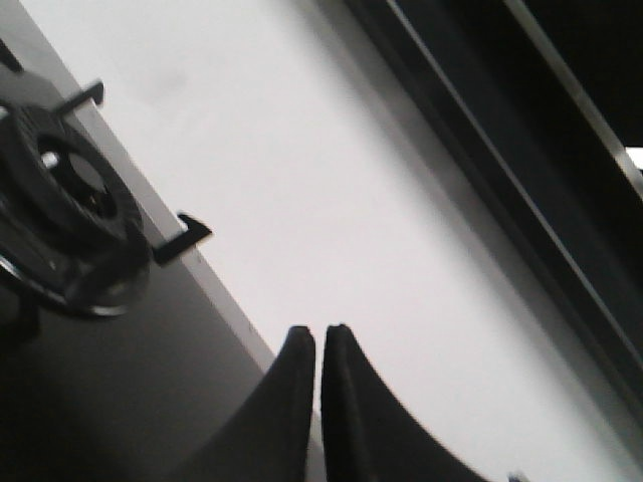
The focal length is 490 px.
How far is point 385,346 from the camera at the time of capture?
0.569 meters

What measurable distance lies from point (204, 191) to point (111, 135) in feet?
0.398

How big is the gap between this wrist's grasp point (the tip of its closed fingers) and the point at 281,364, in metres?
0.027

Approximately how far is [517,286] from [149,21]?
0.515 metres

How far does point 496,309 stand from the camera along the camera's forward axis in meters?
0.561

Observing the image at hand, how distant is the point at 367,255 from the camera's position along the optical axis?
0.563 m

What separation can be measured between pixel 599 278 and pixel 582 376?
12.7cm

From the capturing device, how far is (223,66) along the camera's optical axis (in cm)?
56.9

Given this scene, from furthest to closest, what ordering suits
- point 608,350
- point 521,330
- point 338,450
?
point 521,330, point 608,350, point 338,450

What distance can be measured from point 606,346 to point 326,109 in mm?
383

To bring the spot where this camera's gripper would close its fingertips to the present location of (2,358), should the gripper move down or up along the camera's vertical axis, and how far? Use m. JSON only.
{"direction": "down", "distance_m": 0.030}

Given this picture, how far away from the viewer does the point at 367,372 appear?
0.294 feet

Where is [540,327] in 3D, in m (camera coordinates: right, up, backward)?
(0.245, -0.120, -0.561)

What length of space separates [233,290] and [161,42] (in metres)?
0.297

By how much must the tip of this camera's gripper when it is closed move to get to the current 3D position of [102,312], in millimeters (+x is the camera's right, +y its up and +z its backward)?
(-141, -26, -205)

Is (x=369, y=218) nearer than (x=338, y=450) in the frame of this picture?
No

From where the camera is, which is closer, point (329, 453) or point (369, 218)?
point (329, 453)

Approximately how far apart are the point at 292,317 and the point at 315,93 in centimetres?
25.8

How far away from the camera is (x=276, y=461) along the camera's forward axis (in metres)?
0.064

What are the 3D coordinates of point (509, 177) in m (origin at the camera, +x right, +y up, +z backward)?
(0.186, 0.043, -0.492)

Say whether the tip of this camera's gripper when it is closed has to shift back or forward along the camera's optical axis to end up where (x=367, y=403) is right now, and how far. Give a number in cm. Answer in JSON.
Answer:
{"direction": "back", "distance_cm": 3.7}

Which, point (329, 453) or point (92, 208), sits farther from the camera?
point (92, 208)

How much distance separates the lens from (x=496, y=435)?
0.572 metres

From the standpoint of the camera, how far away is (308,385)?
8.6 cm

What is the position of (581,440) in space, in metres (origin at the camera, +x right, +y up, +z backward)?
(0.295, -0.250, -0.570)

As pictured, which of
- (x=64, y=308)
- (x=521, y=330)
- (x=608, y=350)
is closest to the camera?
(x=64, y=308)

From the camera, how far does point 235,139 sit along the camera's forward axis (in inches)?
22.43
